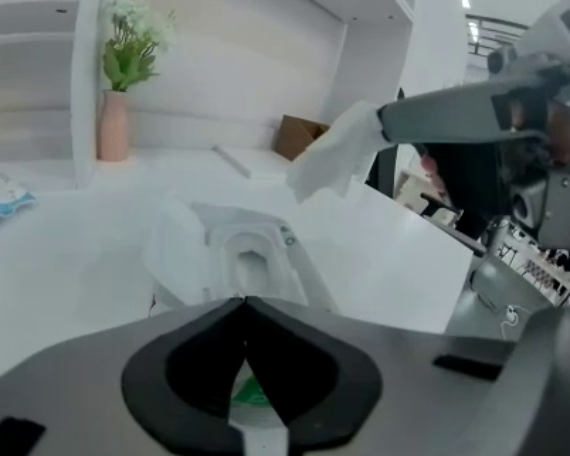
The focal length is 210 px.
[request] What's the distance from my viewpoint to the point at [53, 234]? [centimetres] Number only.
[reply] 14.0
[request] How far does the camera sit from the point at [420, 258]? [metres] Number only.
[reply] 0.345
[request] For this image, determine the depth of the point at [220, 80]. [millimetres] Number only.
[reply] 432
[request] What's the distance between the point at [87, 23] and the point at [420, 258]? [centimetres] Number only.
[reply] 57.6
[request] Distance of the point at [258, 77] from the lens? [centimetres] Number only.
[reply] 48.5
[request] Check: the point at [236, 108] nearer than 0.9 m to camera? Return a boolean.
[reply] true
